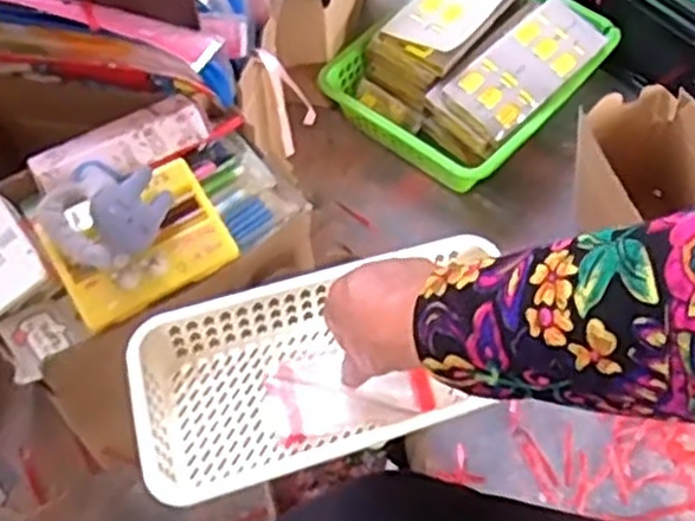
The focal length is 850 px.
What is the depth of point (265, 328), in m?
0.566
